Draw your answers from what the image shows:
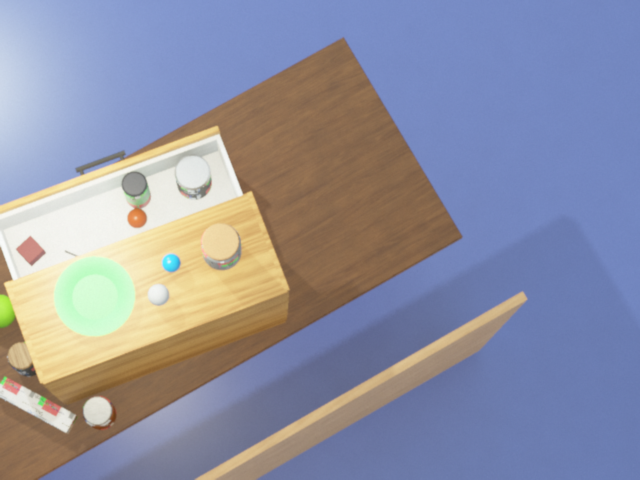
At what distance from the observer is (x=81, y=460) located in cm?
484.2

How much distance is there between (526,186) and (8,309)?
5.013 ft

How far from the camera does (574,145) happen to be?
5025 mm

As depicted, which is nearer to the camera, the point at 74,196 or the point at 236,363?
the point at 74,196

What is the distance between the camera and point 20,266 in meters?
3.908

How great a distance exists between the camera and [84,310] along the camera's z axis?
12.287 ft

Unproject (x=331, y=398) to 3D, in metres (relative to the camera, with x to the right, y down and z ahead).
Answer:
(0.030, 0.410, 4.888)

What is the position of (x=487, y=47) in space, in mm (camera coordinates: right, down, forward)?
(449, -516, 5065)

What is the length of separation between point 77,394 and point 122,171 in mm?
536

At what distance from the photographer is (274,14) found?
506.5 cm

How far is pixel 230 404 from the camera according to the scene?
192.03 inches

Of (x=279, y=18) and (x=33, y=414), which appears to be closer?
(x=33, y=414)

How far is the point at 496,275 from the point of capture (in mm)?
4957

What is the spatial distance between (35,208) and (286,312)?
0.604 metres

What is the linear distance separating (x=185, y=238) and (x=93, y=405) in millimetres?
505

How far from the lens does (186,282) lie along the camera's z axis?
3765 mm
